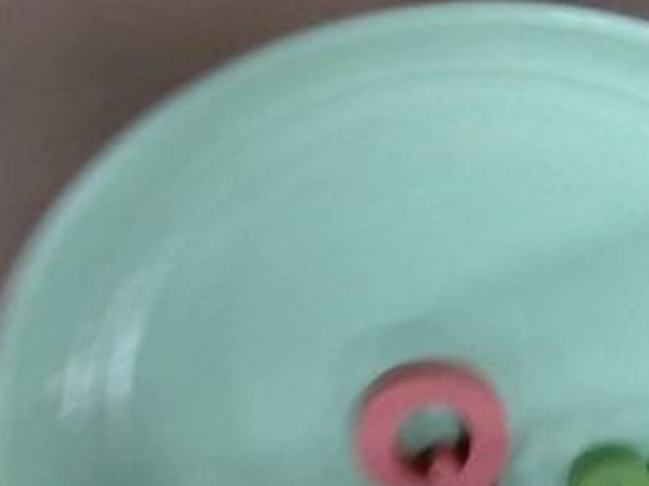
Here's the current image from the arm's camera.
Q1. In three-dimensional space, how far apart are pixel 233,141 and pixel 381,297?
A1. 1.7 in

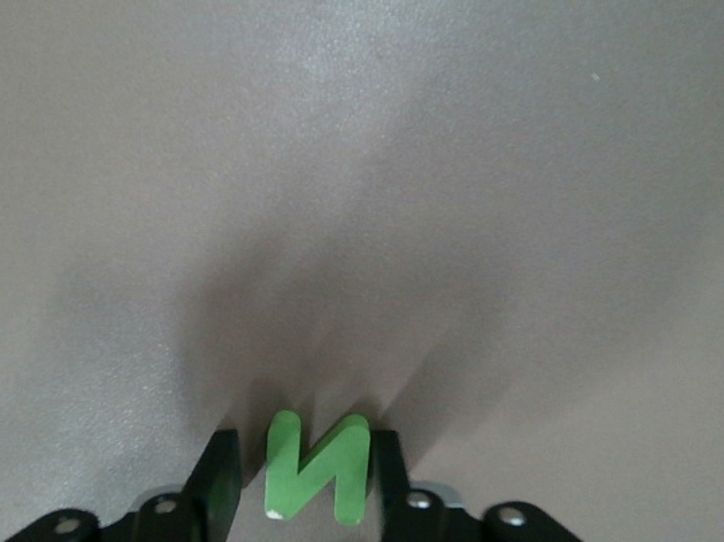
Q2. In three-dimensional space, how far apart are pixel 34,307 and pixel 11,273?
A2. 0.5 in

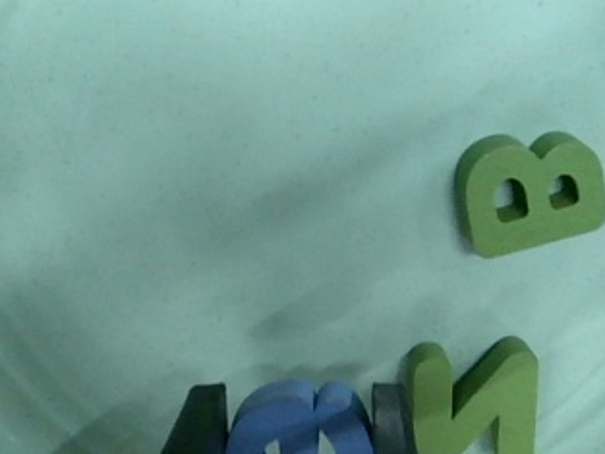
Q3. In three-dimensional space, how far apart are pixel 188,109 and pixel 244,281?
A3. 1.6 in

